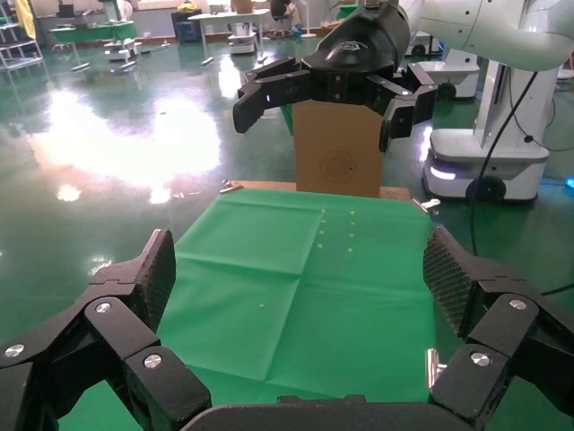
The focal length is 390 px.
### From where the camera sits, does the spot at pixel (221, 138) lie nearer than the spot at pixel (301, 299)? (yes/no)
no

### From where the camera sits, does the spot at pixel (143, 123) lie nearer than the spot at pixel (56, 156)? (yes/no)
no

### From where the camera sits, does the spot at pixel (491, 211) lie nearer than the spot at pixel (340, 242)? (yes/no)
no

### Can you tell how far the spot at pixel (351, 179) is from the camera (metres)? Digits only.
1.69

